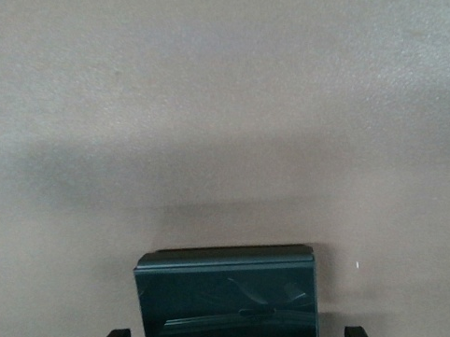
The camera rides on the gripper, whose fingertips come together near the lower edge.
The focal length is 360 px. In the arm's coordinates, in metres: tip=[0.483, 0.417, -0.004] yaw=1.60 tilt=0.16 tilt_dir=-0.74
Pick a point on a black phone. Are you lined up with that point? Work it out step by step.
Black phone: at (229, 336)
Where the gripper would land: (238, 334)
Error right in the image ≈ -0.001 m
Error up in the image ≈ 0.012 m
Image right, in the arm's axes = (cos(yaw), sin(yaw)) = (cos(1.60), sin(1.60)) = (-0.029, 1.000)
Image up, in the arm's axes = (-sin(yaw), cos(yaw)) = (-1.000, -0.029)
Move = error right * image right + error up * image up = -0.001 * (-0.029, 1.000) + 0.012 * (-1.000, -0.029) = (-0.012, -0.001) m
Target = tip + move = (0.483, 0.417) + (-0.012, -0.001) = (0.471, 0.416) m
Length of the move = sqrt((-0.012)^2 + (-0.001)^2) = 0.012 m
Lined up (within 0.02 m)? 0.012 < 0.02, so yes
